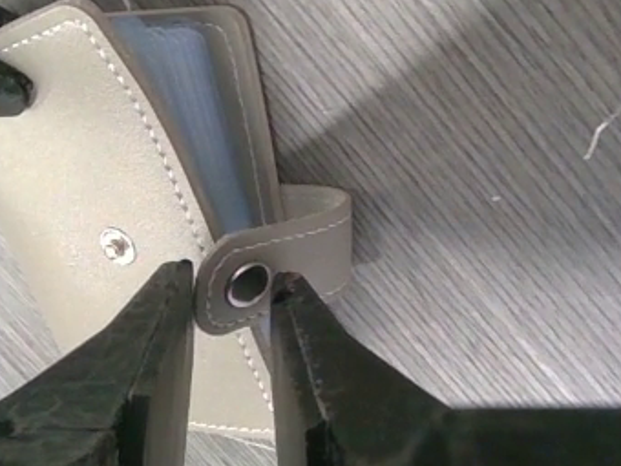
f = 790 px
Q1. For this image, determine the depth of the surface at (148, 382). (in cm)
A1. around 9.1 centimetres

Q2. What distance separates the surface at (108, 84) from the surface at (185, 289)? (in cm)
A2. around 3.9 centimetres

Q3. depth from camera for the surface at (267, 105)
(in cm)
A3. around 16.2 centimetres

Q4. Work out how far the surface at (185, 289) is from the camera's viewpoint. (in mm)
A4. around 135 millimetres

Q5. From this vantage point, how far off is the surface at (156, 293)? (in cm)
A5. around 12.8 centimetres

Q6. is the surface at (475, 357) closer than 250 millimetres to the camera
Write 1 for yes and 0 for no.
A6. 1

